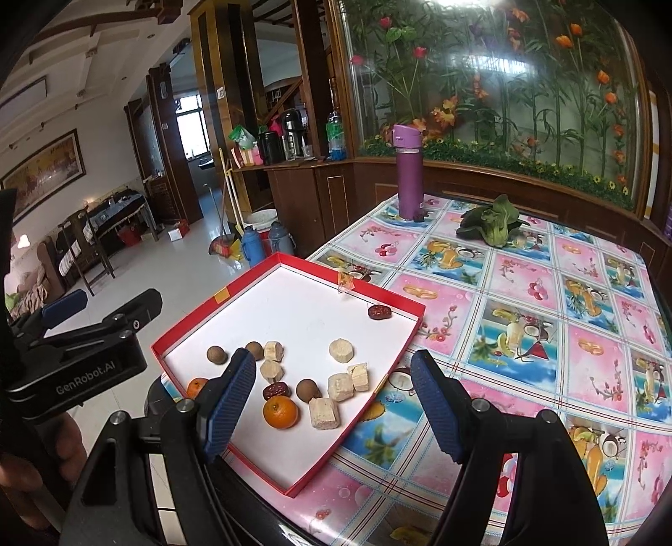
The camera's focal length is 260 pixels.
Point to the red tray. It may not be in the frame, in which case answer "n/a".
Answer: (189, 318)
Find a fruit-print tablecloth and give the pixel. It may not be in the frame, in which case answer "n/a".
Answer: (546, 336)
Where in the image do you see a chunk, and how far from the camera (in mm)? It may not be in the frame, in which case answer "n/a".
Answer: (323, 412), 210 millimetres
